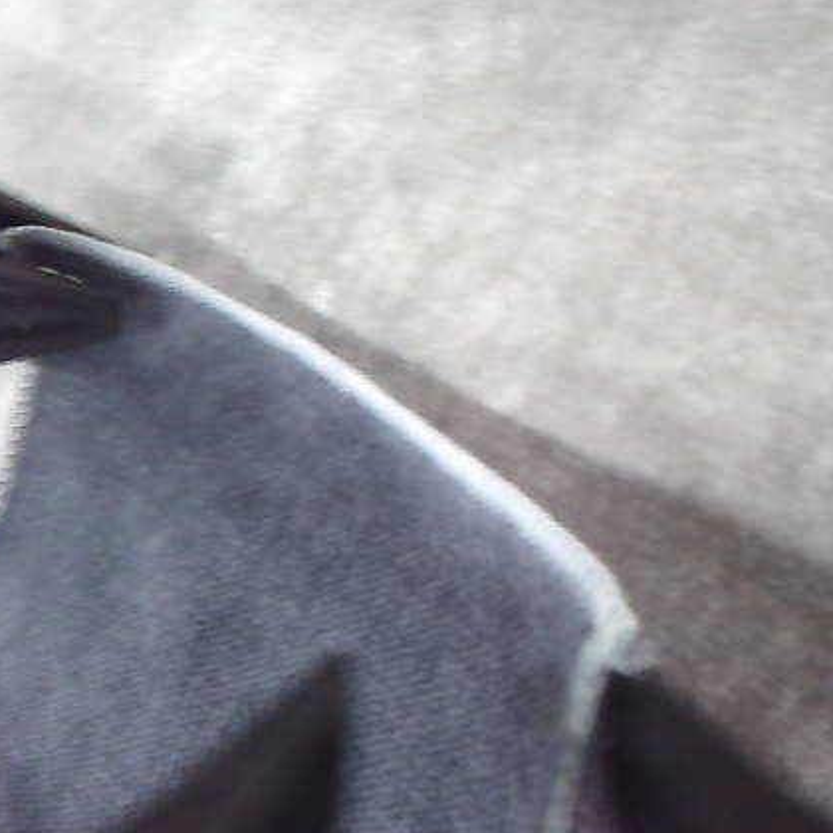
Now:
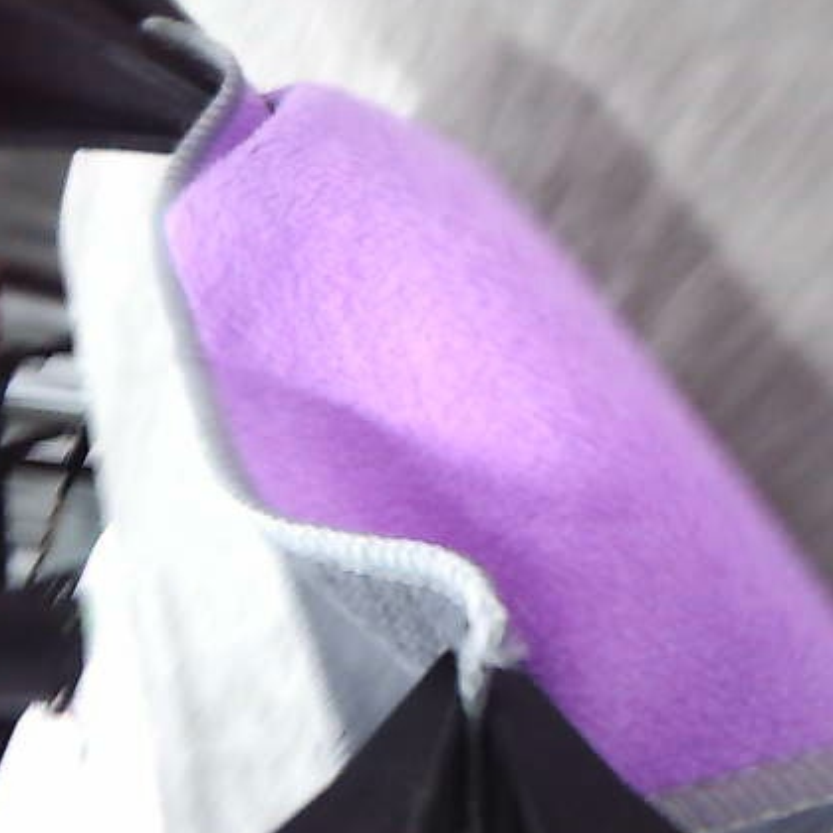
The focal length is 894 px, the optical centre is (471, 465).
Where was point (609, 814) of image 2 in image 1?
on the gripper
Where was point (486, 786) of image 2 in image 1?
on the gripper
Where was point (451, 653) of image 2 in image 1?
on the gripper
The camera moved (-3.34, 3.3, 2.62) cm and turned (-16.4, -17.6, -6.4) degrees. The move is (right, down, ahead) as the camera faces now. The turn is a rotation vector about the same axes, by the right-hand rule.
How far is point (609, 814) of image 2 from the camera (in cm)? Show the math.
Same point in image 1: it moves with the camera, so can't triangulate
Estimated depth ≈ 8.1 cm
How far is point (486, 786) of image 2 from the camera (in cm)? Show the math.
Same point in image 1: it moves with the camera, so can't triangulate
Estimated depth ≈ 10.6 cm
